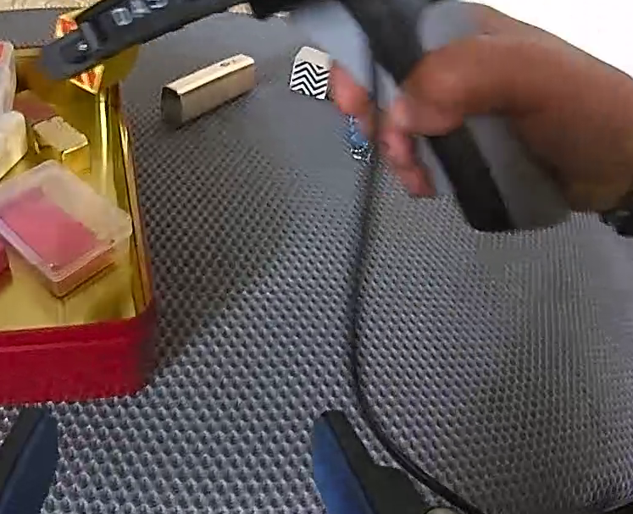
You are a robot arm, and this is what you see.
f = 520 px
Is it the surface at (507, 203) or the surface at (388, 312) that's closer to the camera? Return JSON.
Answer:
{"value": "surface at (507, 203)"}
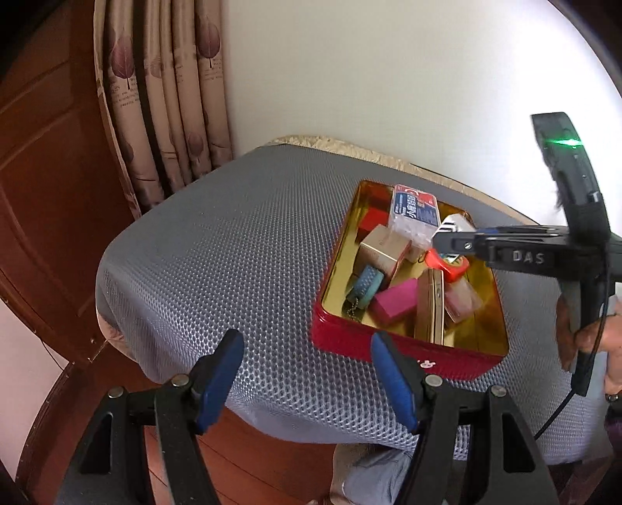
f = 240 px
Is it the surface at (279, 343) or the surface at (179, 249) that's closer to the camera? Return JSON.
Answer:
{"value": "surface at (279, 343)"}
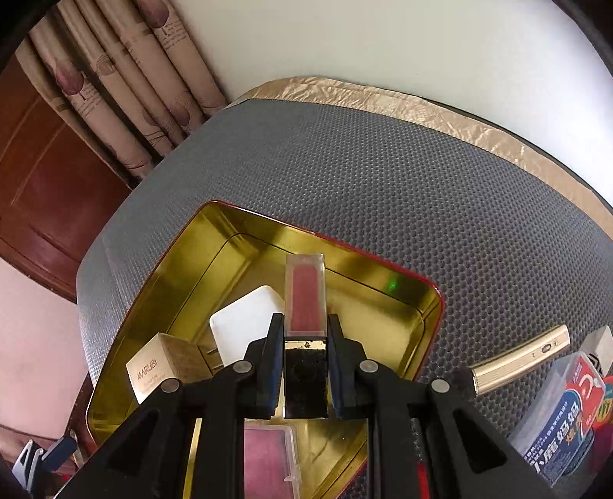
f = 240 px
Is it the surface at (490, 371) or the surface at (396, 226) that's closer to the camera? Return JSON.
Answer:
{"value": "surface at (490, 371)"}
